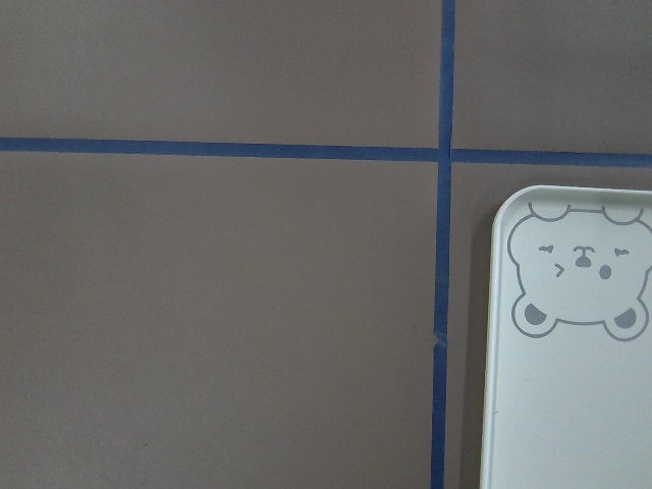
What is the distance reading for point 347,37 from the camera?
34.8 centimetres

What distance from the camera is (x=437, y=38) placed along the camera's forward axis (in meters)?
0.349

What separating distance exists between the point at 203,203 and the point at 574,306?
283 mm

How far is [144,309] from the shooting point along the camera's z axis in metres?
0.347

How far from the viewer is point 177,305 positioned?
347 millimetres

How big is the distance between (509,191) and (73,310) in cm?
33.2

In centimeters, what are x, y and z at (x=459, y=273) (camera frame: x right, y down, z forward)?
(9.8, 1.9, 34.9)

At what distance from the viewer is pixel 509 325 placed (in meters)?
0.347

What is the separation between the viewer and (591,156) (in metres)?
0.351

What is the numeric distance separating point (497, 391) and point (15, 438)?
0.355 meters

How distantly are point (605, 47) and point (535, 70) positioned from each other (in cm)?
5.6

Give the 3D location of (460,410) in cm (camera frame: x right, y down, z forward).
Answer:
(9.9, 12.0, 34.9)

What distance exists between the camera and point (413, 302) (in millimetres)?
349

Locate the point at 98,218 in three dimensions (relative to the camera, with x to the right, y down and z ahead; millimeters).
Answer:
(-167, -21, 346)

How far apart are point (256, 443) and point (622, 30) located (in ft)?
1.346

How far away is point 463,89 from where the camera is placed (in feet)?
1.146

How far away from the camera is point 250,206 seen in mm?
348

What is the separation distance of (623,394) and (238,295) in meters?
0.293
